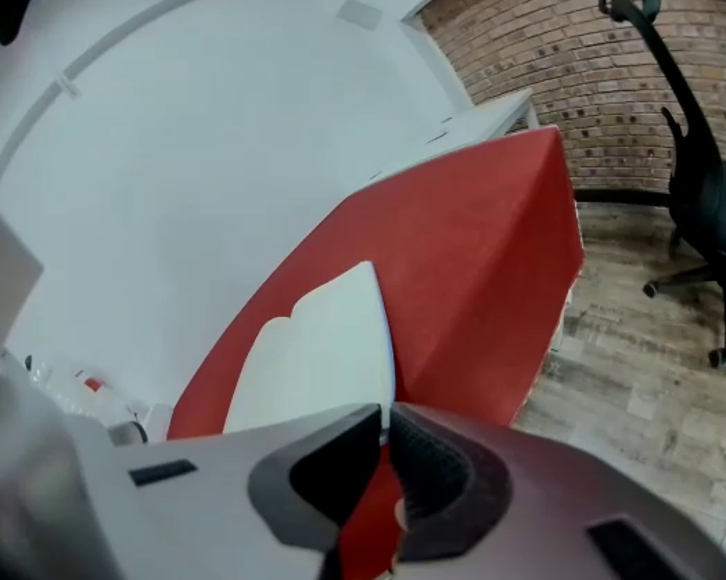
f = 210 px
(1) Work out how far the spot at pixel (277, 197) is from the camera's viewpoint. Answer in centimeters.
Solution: Looks like 76.8 centimeters.
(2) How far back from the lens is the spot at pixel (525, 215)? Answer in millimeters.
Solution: It's 165 millimeters away.
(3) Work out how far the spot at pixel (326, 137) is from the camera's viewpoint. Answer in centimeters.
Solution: It's about 80.9 centimeters away.
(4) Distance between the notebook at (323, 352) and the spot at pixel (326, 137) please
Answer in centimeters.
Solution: Straight line: 96.6 centimeters.
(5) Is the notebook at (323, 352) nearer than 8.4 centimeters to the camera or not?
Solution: no
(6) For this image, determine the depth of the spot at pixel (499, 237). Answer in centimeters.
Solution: That's 15.8 centimeters.
